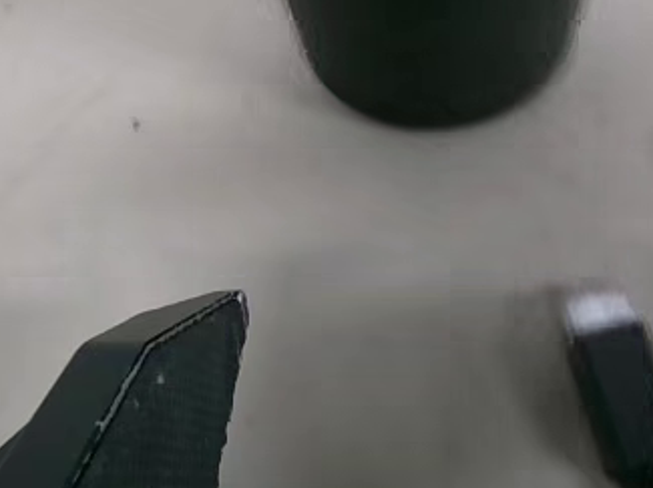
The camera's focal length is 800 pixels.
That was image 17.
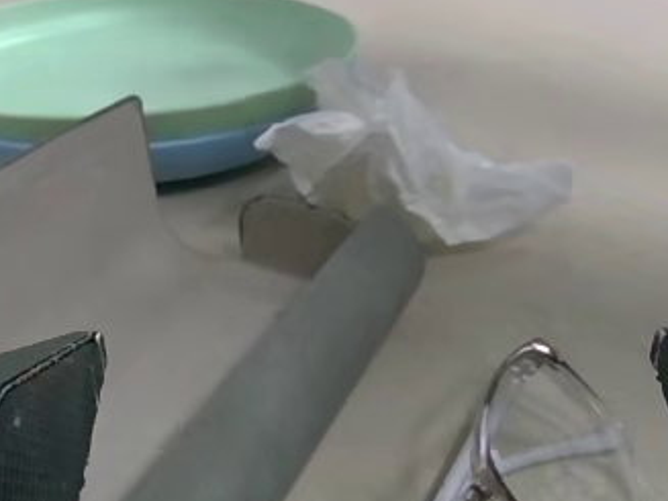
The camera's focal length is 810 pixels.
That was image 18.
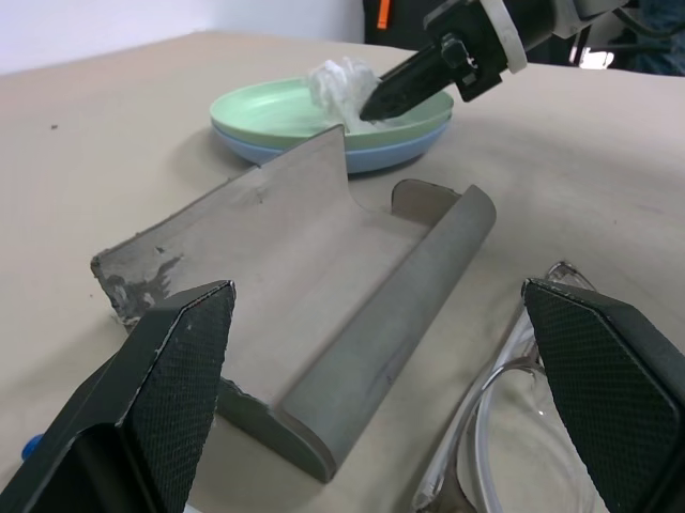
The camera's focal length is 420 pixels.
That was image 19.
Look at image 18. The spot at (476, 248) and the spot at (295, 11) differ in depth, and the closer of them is the spot at (476, 248).
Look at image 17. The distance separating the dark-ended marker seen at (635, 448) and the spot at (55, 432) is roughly 8 cm.
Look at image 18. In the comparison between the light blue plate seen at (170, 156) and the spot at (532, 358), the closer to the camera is the spot at (532, 358).
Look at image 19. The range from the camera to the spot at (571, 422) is 8 cm.
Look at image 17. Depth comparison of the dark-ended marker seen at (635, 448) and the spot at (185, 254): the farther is the spot at (185, 254).
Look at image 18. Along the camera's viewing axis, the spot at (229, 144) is 29 cm out.
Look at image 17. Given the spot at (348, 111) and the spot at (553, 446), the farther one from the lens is the spot at (348, 111).
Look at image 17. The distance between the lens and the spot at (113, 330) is 8 cm.
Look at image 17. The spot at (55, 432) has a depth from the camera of 7 cm.
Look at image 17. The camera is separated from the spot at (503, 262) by 14 cm.
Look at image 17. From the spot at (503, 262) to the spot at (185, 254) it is 6 cm.
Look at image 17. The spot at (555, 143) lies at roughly 15 cm from the camera.
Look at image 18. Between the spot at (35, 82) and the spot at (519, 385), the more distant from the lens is the spot at (35, 82).
